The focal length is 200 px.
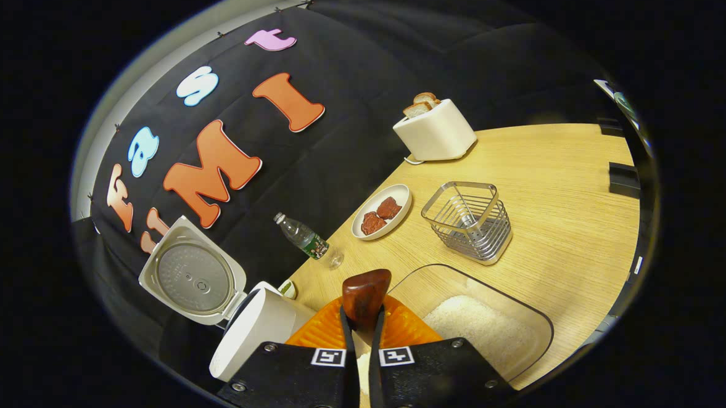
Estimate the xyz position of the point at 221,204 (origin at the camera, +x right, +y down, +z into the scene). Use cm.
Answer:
(-52.5, -0.1, 59.2)

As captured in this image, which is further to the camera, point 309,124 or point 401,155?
point 401,155

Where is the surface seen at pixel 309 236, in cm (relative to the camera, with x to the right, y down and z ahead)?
(-13.4, 9.4, 47.4)

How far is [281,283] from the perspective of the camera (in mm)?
732

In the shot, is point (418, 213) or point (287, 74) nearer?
point (418, 213)

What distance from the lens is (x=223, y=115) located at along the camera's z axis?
525mm

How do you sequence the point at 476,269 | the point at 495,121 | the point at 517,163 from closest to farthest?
the point at 476,269
the point at 517,163
the point at 495,121

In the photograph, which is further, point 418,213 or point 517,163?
point 418,213

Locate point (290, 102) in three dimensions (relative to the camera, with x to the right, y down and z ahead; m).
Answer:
(-0.268, -0.433, 0.612)

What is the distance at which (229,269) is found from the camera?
345 mm

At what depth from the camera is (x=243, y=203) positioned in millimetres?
627

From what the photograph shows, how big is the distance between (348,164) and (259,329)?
2.237 ft

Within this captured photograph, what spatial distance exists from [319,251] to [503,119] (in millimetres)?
904

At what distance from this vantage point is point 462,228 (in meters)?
0.192

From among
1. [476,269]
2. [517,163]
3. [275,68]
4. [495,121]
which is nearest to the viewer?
[476,269]

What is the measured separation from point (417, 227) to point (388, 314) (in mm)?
325

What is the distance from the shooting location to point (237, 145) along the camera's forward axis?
57.6 centimetres

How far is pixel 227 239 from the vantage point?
624 mm

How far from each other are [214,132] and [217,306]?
0.643 metres

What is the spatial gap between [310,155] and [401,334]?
0.696m

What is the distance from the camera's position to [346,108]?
0.688 m

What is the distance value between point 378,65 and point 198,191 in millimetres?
957

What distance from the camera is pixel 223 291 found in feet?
1.048
